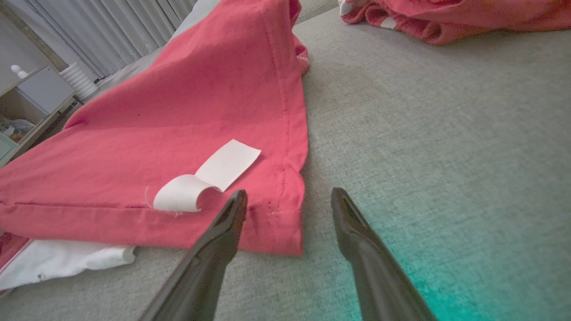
Say which is more distant from the camera: point x=184, y=136 or point x=361, y=38. Answer: point x=361, y=38
Is point x=96, y=305 further back in the scene than point x=435, y=269? True or false? Answer: True.
How far is point x=167, y=76 from where the picture was taken? Answer in mm. Roughly is fine. Number only. Answer: 154
Give an estimate of the distance between point x=200, y=89 and point x=167, y=76. Answer in mm. Roughly is fine. Number only. Answer: 25
